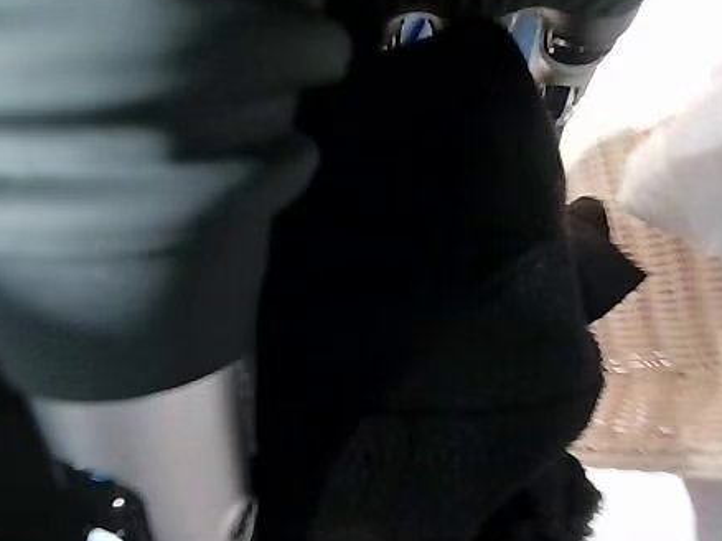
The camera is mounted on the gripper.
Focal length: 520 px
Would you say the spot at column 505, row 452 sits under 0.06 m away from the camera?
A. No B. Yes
A

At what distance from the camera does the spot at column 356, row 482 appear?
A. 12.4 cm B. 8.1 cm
B

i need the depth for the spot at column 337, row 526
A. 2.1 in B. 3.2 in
B

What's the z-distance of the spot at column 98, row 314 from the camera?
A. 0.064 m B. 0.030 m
A

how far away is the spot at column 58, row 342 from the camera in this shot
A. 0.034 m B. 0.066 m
B

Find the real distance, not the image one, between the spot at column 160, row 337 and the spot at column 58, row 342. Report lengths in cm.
1.2 cm

